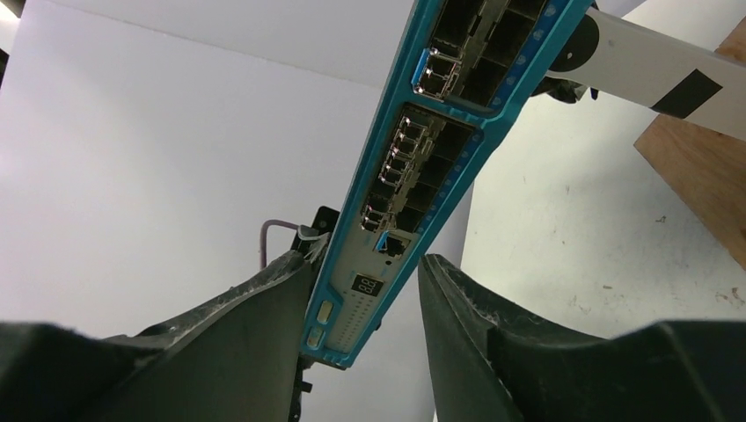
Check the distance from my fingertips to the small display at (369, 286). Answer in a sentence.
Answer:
The fingertips are 6.5 cm from the small display at (369, 286).
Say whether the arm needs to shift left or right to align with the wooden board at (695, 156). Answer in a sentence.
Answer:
I'm going with right.
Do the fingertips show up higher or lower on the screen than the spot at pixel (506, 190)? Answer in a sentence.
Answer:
In the image, the fingertips appear lower than the spot at pixel (506, 190).
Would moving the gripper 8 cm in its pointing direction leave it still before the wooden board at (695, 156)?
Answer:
yes
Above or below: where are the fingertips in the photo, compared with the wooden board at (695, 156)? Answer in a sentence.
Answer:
The fingertips appear below the wooden board at (695, 156) in the photo.
